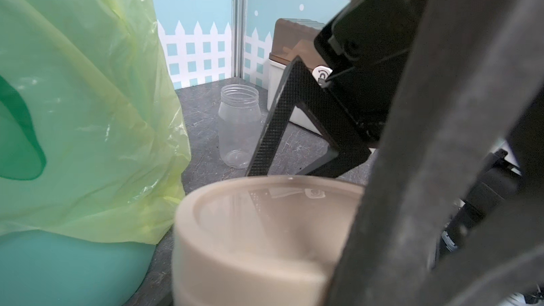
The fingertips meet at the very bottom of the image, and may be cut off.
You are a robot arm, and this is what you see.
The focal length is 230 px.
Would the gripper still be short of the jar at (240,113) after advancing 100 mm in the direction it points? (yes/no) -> Yes
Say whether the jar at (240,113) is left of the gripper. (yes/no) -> Yes
